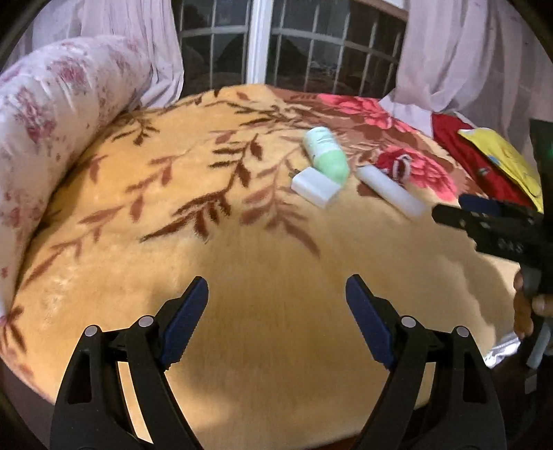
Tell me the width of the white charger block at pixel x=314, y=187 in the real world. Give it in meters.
roughly 0.053 metres
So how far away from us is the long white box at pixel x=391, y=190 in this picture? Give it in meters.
roughly 0.271 metres
